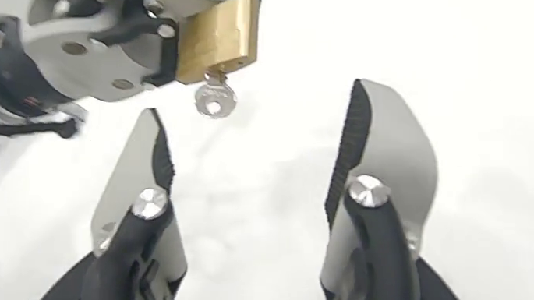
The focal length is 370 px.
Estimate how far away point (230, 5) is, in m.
0.17
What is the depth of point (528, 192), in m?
0.25
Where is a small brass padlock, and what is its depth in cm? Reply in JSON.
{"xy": [222, 40], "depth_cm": 17.3}
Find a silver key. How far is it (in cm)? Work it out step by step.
Pixel: (213, 97)
Opposite edges: (194, 98), (235, 98)
Apparent size = 235 - 194 = 41 px
True size ~ 2.2 cm
Distance from the camera = focal length * true size / apparent size = 370 * 2.2 / 41 = 19.9 cm
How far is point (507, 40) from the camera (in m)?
0.31
